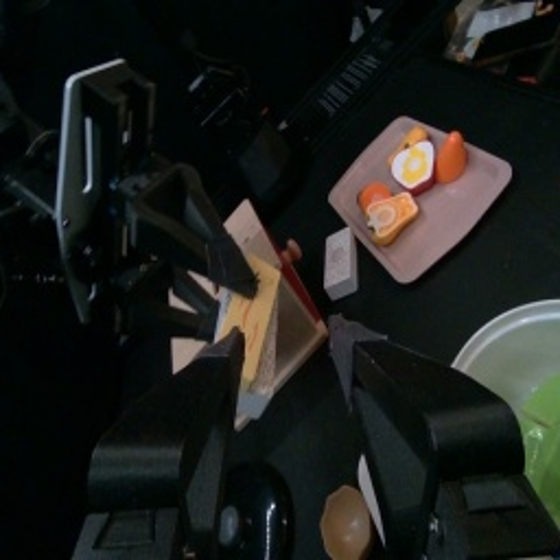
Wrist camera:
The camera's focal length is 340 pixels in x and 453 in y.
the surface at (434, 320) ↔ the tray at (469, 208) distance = 11 centimetres.
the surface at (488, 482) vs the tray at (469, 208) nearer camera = The surface at (488, 482).
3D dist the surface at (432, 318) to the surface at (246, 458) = 24 centimetres.
